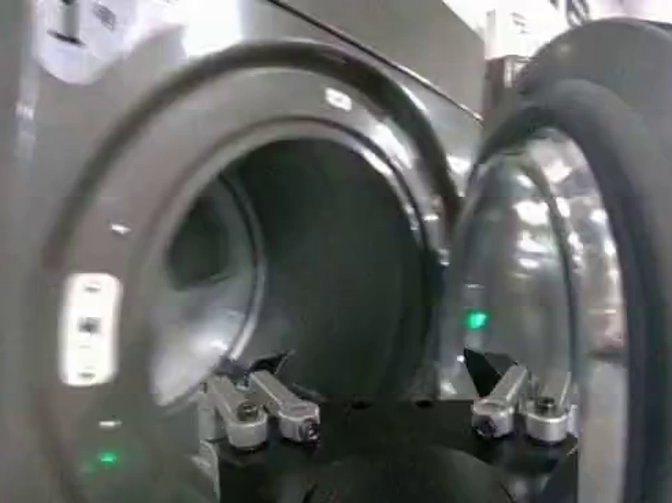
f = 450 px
depth of point (145,321)
Round it. -> In this image, the depth of point (145,321) is roughly 39 centimetres.
closer one? point (227,43) / point (11,252) -> Of point (227,43) and point (11,252), the shallower in depth is point (11,252).
Between point (36,462) and point (171,23), how far is it? Round it. -> From point (171,23) to point (36,462) it is 35 centimetres.
